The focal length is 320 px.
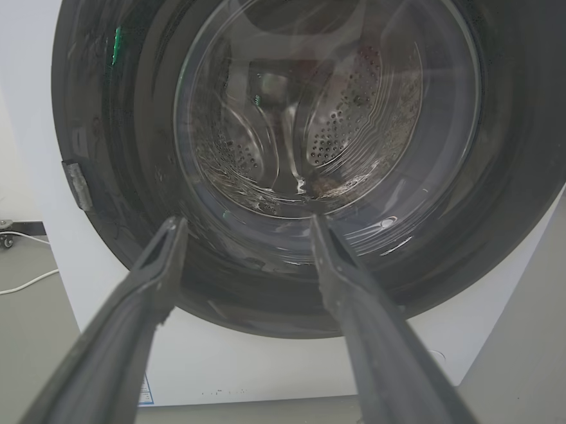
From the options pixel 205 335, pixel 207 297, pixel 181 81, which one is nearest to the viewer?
pixel 181 81

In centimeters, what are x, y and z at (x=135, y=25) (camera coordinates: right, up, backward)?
(-11.6, 14.7, -23.3)

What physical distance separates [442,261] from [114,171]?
0.367 metres

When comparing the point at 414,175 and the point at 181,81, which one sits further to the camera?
the point at 414,175

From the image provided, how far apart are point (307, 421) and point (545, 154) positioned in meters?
0.507

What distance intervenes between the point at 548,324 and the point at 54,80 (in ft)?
3.404

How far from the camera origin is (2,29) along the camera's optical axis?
234mm

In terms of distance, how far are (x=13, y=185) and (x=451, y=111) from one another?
110.9cm

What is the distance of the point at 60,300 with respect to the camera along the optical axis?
731mm

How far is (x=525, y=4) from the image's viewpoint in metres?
0.259

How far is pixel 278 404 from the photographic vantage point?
0.547 meters

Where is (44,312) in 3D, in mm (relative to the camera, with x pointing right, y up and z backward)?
(-566, -240, -696)

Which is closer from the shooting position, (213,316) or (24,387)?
(213,316)

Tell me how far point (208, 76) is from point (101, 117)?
0.106 meters

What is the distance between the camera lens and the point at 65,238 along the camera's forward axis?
332mm

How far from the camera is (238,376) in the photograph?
0.489 meters

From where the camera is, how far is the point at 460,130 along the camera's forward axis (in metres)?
0.350

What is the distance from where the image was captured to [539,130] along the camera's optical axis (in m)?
0.312

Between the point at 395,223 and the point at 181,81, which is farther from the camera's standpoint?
the point at 395,223

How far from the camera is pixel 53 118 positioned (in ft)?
0.823

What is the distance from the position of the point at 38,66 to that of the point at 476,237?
46.8 centimetres

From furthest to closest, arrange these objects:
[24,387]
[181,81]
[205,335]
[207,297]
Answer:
[24,387]
[205,335]
[207,297]
[181,81]

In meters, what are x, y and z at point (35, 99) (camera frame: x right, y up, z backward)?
(-0.224, 0.102, -0.261)
